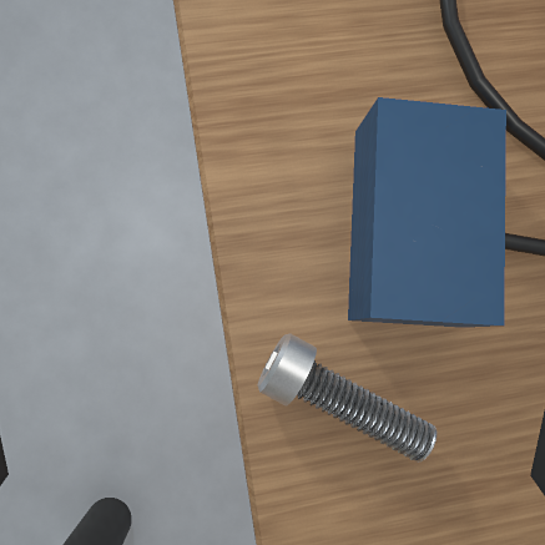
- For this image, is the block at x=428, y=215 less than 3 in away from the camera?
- No.
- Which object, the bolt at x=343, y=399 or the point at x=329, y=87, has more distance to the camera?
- The point at x=329, y=87.
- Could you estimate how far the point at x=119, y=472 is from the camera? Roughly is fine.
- Approximately 39 in.
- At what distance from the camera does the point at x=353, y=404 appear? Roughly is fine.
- Approximately 7 in.
